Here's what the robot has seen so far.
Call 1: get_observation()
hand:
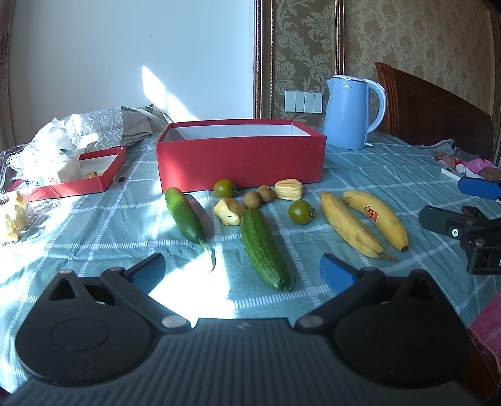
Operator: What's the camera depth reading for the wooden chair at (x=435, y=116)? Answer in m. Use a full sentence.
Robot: Relative to the camera, the wooden chair at (x=435, y=116) sits at a depth of 0.998 meters.
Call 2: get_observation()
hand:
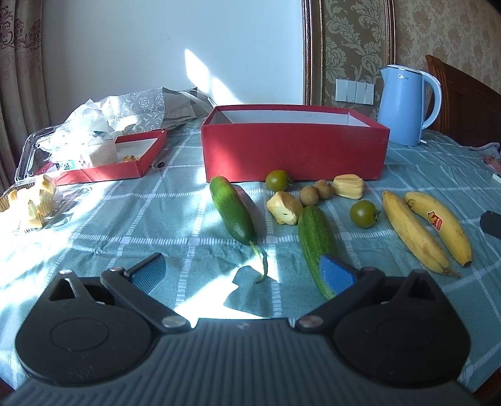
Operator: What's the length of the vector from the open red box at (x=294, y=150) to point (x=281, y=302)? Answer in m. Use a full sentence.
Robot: The open red box at (x=294, y=150) and point (x=281, y=302) sit about 0.227 meters from each other.
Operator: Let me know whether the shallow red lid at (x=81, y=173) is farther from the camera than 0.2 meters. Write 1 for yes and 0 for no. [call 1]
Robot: 1
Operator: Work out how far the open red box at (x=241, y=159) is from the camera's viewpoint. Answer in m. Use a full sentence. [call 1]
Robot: The distance between the lens and the open red box at (x=241, y=159) is 0.397 meters.
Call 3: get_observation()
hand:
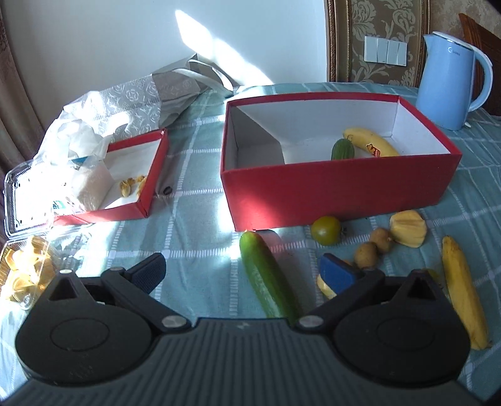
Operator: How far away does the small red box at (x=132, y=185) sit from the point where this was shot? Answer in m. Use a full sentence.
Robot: The camera is separated from the small red box at (x=132, y=185) by 0.374 meters.
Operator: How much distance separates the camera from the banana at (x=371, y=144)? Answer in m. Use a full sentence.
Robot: The camera is separated from the banana at (x=371, y=144) by 0.327 meters.
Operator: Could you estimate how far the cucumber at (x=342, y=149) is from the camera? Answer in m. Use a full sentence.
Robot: Looking through the camera, the cucumber at (x=342, y=149) is about 0.312 meters away.
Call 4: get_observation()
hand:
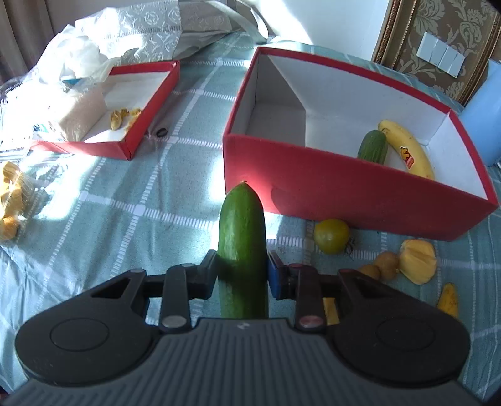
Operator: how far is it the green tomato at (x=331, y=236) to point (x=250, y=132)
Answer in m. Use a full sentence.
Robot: In the real scene, the green tomato at (x=331, y=236) and point (x=250, y=132) are separated by 0.165 meters, point to point.
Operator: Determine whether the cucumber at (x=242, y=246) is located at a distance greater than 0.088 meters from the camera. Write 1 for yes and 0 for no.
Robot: 1
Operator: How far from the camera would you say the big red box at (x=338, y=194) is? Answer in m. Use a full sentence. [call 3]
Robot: Relative to the camera, the big red box at (x=338, y=194) sits at a depth of 0.237 meters.
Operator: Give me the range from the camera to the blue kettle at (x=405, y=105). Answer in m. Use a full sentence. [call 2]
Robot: The blue kettle at (x=405, y=105) appears at a camera distance of 0.502 meters.
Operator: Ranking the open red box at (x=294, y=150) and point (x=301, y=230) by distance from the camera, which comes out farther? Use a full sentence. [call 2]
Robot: Measured from the camera, the farther of the open red box at (x=294, y=150) and point (x=301, y=230) is the open red box at (x=294, y=150).
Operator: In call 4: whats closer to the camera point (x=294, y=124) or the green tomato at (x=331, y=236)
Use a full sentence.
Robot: Of point (x=294, y=124) and the green tomato at (x=331, y=236), the lower depth value goes to the green tomato at (x=331, y=236).
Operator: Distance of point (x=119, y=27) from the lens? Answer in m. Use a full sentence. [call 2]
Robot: Point (x=119, y=27) is at a depth of 0.696 meters.
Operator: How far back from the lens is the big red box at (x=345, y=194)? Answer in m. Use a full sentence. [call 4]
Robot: In camera coordinates, the big red box at (x=345, y=194) has a depth of 0.180 meters.
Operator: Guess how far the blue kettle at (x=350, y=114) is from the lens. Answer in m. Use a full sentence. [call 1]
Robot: Looking through the camera, the blue kettle at (x=350, y=114) is about 0.630 meters away.
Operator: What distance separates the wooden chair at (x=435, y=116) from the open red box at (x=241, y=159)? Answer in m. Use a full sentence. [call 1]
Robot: The straight-line distance between the wooden chair at (x=435, y=116) and the open red box at (x=241, y=159) is 1.401 meters.
